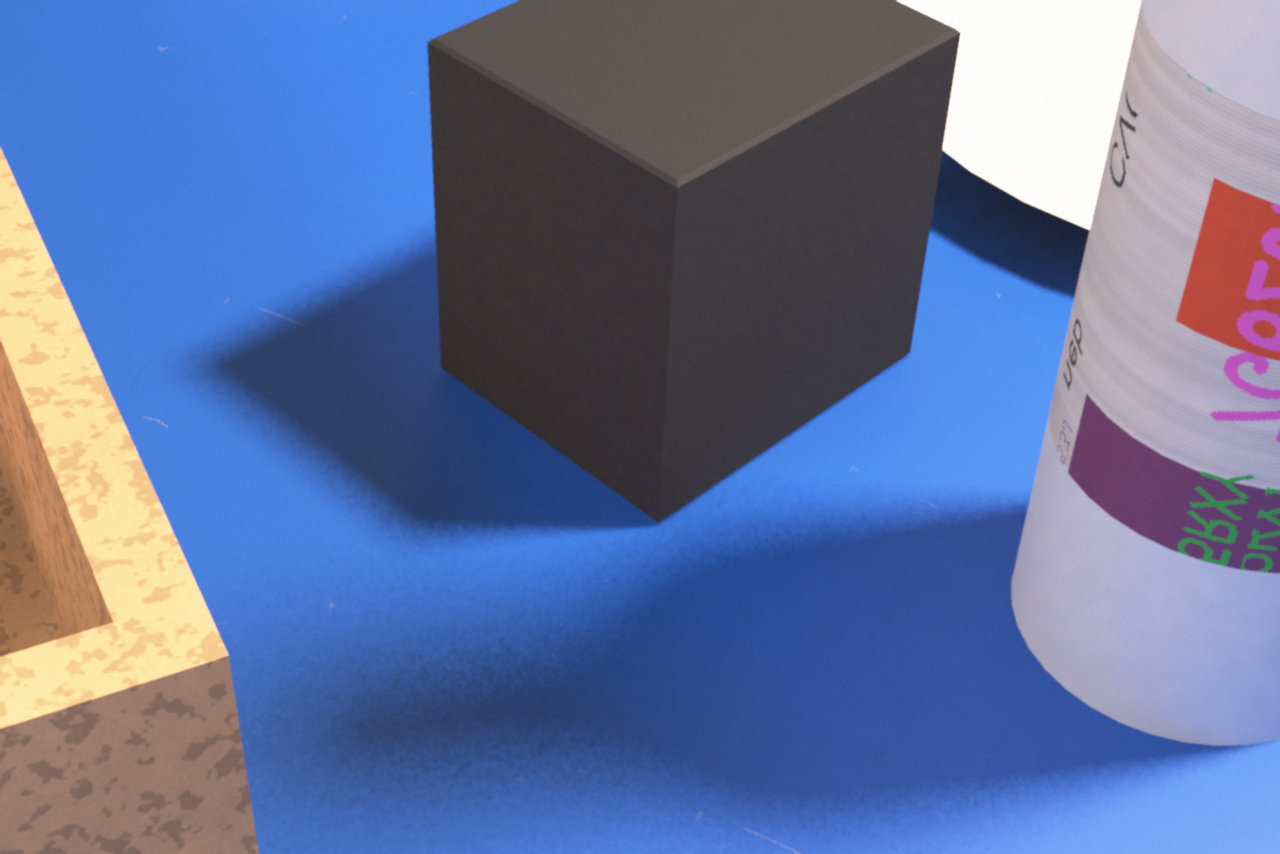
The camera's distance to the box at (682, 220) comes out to 314 millimetres.
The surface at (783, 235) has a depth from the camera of 338 millimetres.
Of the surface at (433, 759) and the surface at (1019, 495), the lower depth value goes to the surface at (433, 759).
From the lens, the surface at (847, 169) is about 343 millimetres away.
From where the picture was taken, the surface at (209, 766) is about 240 millimetres away.
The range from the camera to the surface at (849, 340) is 374 millimetres.
